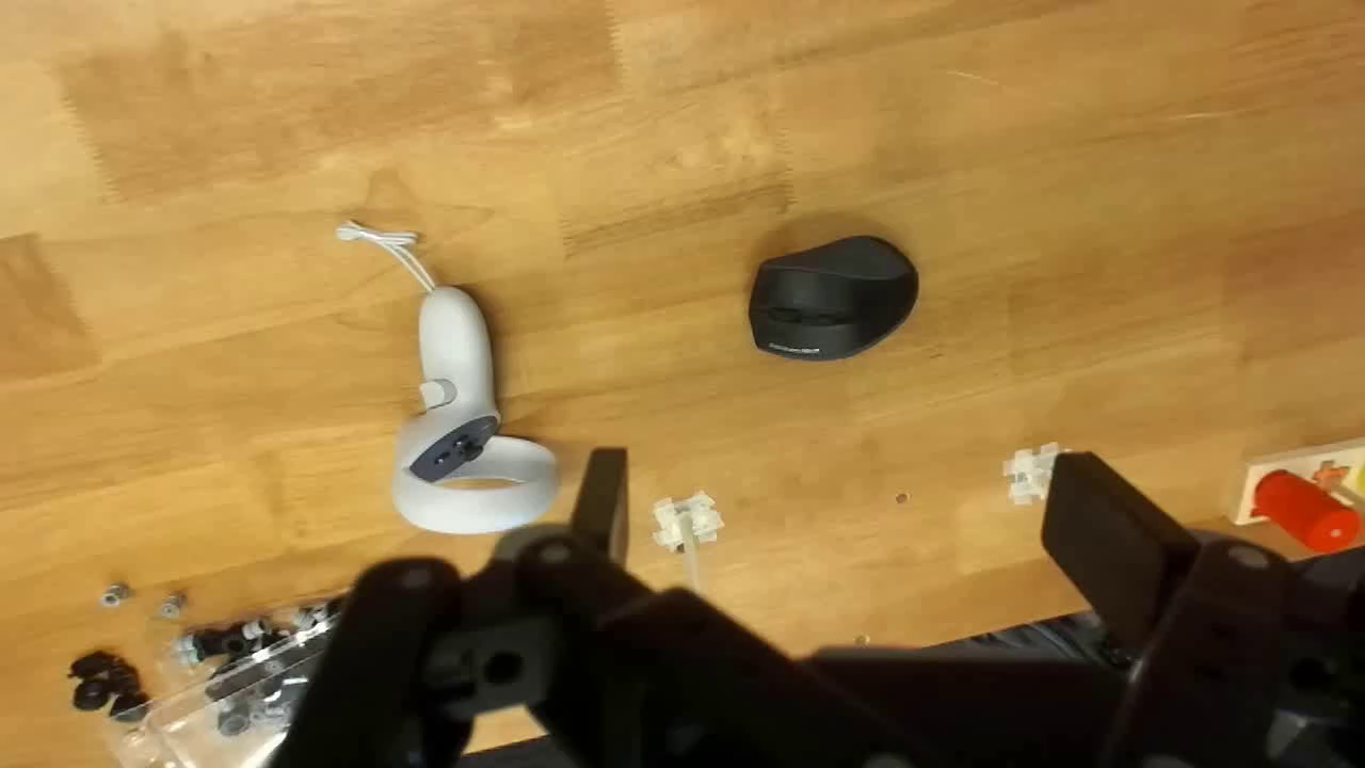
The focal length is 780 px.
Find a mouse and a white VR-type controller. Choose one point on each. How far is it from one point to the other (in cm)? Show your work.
Mouse: at (831, 304), depth ≈ 44.4 cm
White VR-type controller: at (445, 427), depth ≈ 43.6 cm
Gap across the image ≈ 22.7 cm
Depth gap = 44.4 - 43.6 = 0.8 cm
Straight-line distance = √(gap across the image² + depth gap²) = √(22.7² + 0.8²) = 22.7 cm
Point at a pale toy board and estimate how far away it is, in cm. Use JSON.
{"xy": [1293, 461], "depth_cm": 58.1}
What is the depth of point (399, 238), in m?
0.429
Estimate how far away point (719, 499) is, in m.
0.541
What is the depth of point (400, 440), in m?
0.445
